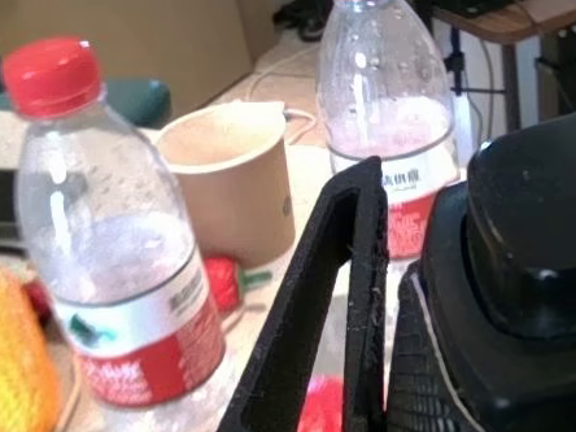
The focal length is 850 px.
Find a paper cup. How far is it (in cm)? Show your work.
Pixel: (222, 140)
Opposite edges: (219, 105), (232, 258)
Size in pixels = √((232 − 219)² + (258 − 105)²) = 154 px
Physical size ≈ 9.6 cm
Distance from the camera = focal length × physical size / size in pixels = 850 × 9.6 / 154 = 53.0 cm
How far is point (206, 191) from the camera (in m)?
0.475
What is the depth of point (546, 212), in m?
0.073
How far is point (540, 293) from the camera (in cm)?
6.7
